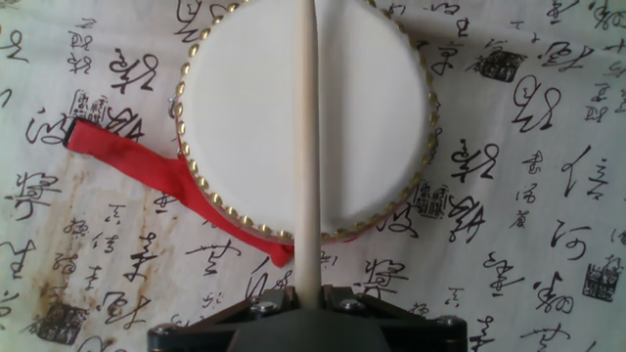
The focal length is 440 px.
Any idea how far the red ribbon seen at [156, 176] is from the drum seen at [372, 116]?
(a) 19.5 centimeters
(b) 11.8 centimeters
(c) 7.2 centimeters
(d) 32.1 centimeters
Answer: a
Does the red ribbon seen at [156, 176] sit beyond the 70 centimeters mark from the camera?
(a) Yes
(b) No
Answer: b
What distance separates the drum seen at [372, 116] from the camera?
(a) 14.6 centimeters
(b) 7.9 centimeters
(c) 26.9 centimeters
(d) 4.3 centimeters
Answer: c
